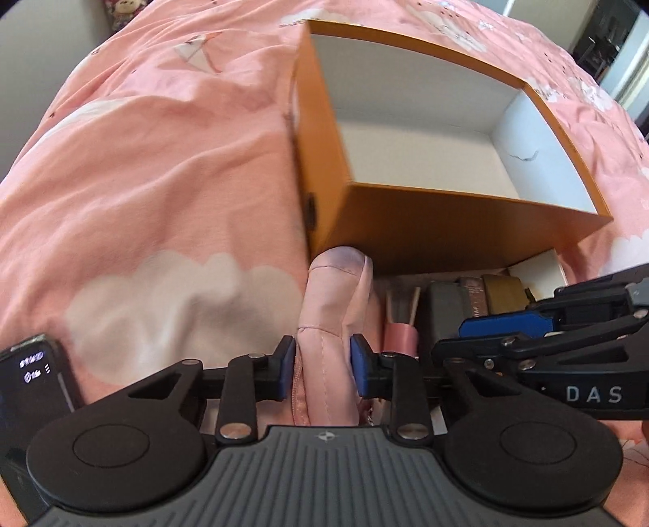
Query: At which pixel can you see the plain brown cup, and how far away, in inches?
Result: No plain brown cup in view, so I can't say.
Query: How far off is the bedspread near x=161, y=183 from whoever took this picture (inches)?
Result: 5.9 inches.
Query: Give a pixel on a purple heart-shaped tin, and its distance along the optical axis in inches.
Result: This photo doesn't show any purple heart-shaped tin.
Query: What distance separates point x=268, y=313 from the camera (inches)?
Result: 6.2 inches.
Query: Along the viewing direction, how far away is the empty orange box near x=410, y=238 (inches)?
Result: 7.4 inches.
